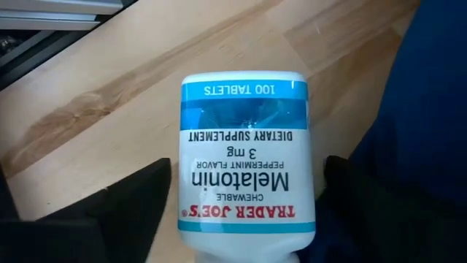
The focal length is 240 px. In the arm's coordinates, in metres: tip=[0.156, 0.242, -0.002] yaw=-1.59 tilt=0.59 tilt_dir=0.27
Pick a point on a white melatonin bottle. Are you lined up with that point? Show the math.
White melatonin bottle: at (247, 147)
Where the gripper would land: (254, 171)
Error right in the picture ≈ 0.000 m
Error up in the picture ≈ 0.008 m
Picture right, in the arm's axes = (cos(yaw), sin(yaw)) = (cos(-1.59), sin(-1.59)) = (-0.019, -1.000)
Picture up, in the arm's axes = (-sin(yaw), cos(yaw)) = (1.000, -0.019)
Move = error right × picture right + error up × picture up = 0.000 × (-0.019, -1.000) + 0.008 × (1.000, -0.019) = (0.008, 0.000) m
Goal = tip + move = (0.156, 0.242) + (0.008, 0.000) = (0.164, 0.242) m
Length of the move = √(0.008² + 0.000²) = 0.008 m
Lined up (within 0.02 m)? 0.008 < 0.02, so yes
